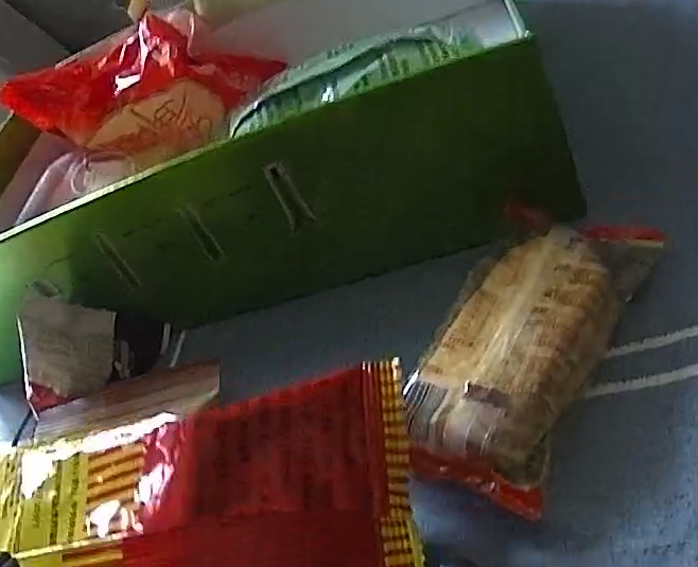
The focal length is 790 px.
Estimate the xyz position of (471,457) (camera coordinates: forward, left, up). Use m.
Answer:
(0.183, -0.030, -0.040)

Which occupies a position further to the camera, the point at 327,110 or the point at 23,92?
the point at 23,92

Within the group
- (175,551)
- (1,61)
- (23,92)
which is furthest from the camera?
(1,61)

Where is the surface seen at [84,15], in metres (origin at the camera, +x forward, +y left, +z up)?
(0.682, 0.238, 0.258)

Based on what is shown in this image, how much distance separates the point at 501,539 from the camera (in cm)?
17.9

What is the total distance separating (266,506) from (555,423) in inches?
3.88

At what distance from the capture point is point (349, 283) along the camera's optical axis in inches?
10.80

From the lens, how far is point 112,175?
36.0 centimetres

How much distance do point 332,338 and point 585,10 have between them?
0.22m

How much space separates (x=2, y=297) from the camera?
0.29 m

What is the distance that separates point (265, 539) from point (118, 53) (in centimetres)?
33.1

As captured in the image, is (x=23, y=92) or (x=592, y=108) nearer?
(x=592, y=108)

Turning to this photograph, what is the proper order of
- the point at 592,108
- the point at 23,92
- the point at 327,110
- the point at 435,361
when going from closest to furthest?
the point at 435,361, the point at 327,110, the point at 592,108, the point at 23,92

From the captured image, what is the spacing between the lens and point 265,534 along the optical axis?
0.404 ft

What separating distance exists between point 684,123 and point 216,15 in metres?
0.25

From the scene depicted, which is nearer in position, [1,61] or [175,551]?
[175,551]

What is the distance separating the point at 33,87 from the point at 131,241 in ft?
0.45

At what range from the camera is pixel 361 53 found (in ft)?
0.99

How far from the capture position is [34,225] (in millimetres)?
263

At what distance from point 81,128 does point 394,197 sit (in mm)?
189

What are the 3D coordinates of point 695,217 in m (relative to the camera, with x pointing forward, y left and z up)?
(0.229, -0.108, 0.023)

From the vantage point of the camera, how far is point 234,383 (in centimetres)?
26.0

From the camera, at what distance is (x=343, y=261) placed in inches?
10.52
